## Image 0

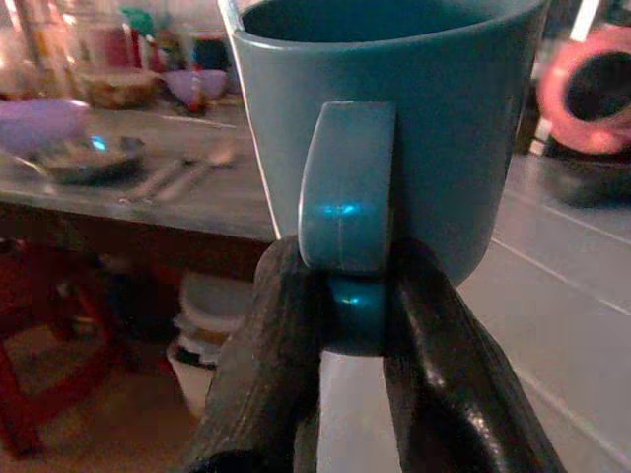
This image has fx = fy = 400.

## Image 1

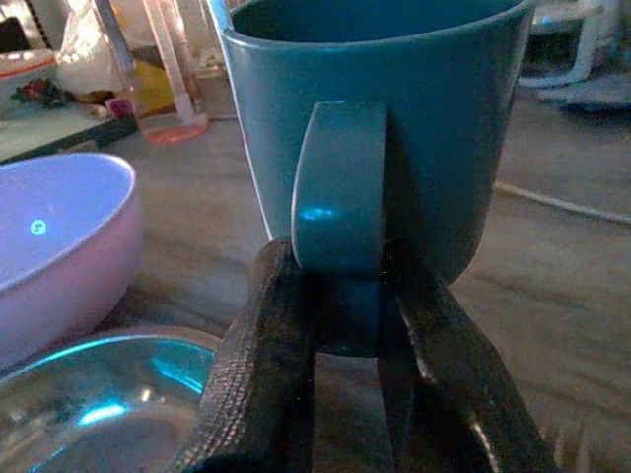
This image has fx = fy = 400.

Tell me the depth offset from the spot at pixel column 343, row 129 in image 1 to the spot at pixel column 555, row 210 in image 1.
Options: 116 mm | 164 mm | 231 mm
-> 164 mm
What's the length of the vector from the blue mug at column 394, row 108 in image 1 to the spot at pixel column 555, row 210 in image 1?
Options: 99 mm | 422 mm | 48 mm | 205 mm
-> 205 mm
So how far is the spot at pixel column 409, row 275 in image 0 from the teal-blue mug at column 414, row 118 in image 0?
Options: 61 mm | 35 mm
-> 35 mm
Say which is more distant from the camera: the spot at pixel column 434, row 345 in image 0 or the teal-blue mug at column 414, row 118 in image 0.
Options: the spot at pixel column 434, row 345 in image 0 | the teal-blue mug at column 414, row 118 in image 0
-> the teal-blue mug at column 414, row 118 in image 0
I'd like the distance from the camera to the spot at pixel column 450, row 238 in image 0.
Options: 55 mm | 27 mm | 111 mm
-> 111 mm
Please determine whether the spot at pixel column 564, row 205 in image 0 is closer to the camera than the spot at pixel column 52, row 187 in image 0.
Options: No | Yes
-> Yes
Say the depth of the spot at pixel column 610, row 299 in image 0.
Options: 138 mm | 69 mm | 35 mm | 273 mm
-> 273 mm
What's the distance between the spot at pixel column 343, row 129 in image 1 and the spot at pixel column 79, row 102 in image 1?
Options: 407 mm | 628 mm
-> 628 mm
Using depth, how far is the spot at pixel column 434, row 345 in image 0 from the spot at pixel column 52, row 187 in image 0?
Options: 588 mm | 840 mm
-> 588 mm
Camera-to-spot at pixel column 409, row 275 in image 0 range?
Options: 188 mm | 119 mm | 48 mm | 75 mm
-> 75 mm
